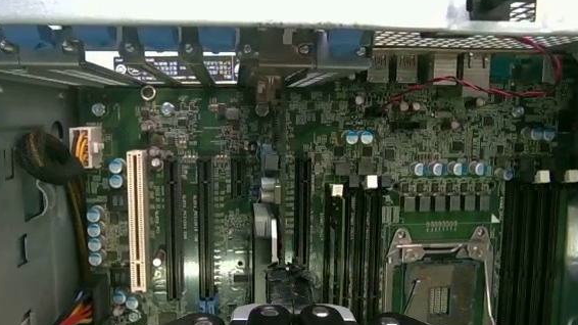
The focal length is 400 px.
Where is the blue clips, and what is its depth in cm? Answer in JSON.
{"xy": [171, 39], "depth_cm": 13.1}
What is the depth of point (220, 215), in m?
0.256
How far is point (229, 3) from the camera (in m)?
0.100
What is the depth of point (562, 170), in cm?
26.9
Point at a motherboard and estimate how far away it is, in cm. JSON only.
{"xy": [246, 181], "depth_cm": 25.4}
